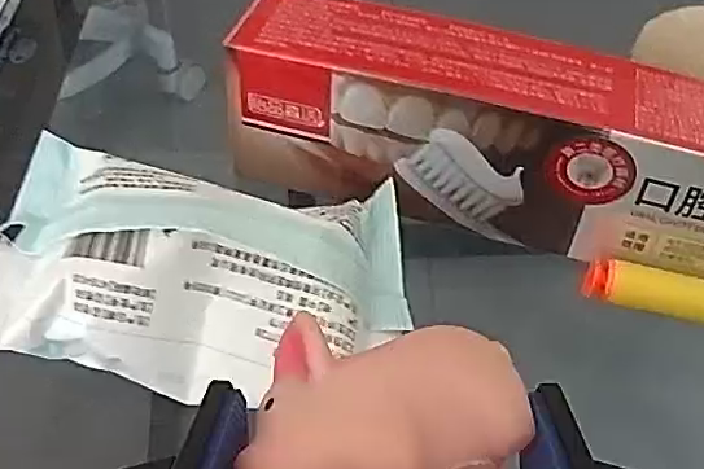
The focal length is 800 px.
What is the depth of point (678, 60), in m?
0.257
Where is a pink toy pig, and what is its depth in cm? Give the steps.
Location: (372, 448)
Endpoints: (254, 436), (508, 460)
Span in pixels = √((508 − 254)² + (460 − 436)²) = 255 px
Physical span ≈ 3.5 cm
Distance from the camera = focal length × physical span / span in pixels = 800 × 3.5 / 255 = 11.0 cm
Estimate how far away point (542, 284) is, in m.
0.233
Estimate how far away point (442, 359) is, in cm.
11.0
